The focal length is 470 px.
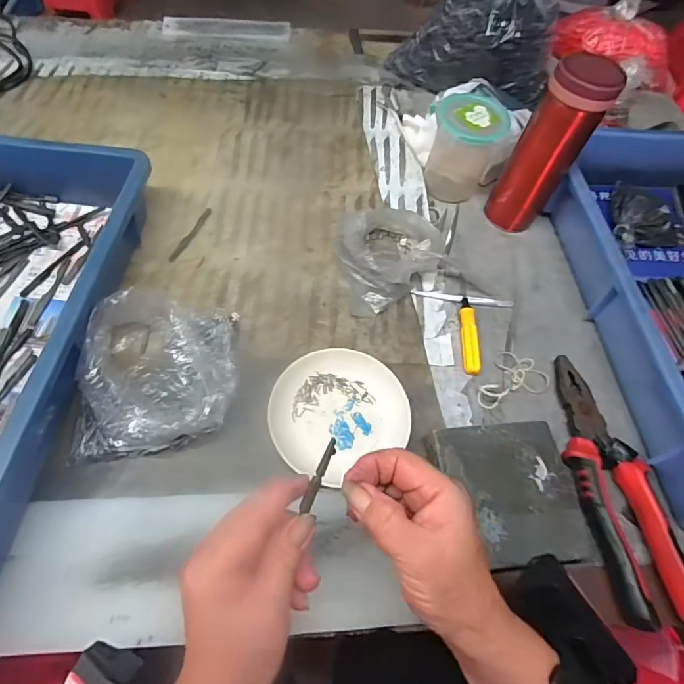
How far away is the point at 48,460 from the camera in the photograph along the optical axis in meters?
0.37

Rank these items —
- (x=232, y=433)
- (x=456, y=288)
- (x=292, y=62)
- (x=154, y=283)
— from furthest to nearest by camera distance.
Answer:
1. (x=292, y=62)
2. (x=456, y=288)
3. (x=154, y=283)
4. (x=232, y=433)

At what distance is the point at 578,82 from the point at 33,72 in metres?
0.68

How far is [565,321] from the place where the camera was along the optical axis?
0.51m

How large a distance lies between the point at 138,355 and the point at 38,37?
56.3 centimetres

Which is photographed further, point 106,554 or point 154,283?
point 154,283

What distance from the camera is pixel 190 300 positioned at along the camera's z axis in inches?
18.11

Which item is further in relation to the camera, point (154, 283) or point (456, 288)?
point (456, 288)

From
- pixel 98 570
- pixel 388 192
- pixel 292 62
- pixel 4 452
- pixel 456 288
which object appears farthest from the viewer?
pixel 292 62

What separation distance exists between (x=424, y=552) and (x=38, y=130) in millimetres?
644

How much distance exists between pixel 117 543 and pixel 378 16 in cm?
259.1

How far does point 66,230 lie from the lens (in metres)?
0.47

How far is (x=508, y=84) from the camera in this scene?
0.61 meters

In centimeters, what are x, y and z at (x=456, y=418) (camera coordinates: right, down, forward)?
(10.3, 6.7, 44.2)

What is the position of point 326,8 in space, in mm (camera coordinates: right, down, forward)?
(-71, -1604, 2103)

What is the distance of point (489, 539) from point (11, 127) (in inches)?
27.33

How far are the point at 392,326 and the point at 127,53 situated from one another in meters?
0.56

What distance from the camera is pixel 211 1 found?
186.9 centimetres

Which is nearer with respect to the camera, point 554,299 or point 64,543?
point 64,543

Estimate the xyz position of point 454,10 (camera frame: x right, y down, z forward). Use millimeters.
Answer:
(147, -435, 583)

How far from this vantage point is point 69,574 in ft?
1.10

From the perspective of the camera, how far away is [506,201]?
0.54 meters

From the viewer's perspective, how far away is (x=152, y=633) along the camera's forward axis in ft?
1.09
